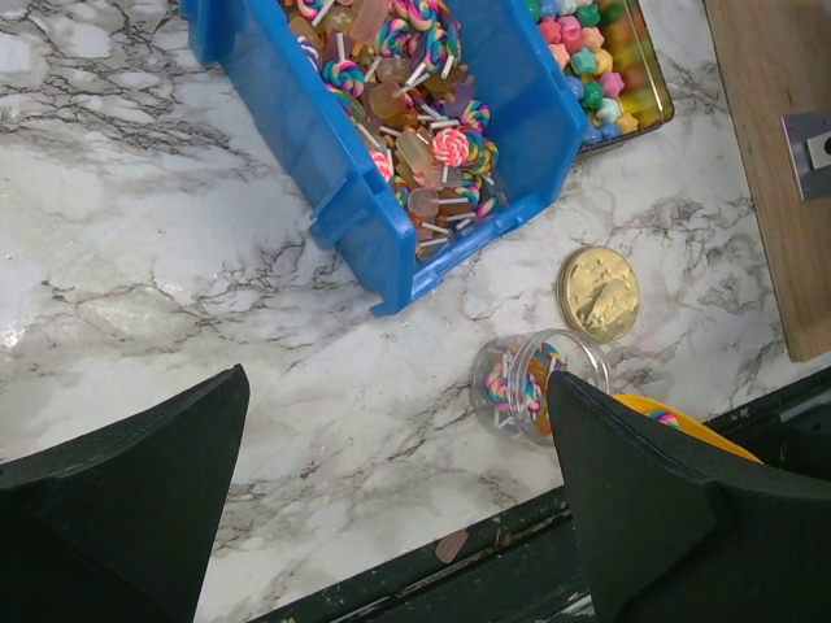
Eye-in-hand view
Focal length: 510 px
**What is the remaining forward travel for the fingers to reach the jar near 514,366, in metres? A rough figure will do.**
0.11

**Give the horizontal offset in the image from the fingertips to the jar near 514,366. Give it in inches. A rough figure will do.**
3 right

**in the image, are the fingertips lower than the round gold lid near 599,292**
yes

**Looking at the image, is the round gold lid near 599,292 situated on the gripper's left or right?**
right

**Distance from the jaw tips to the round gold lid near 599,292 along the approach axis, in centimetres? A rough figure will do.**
21

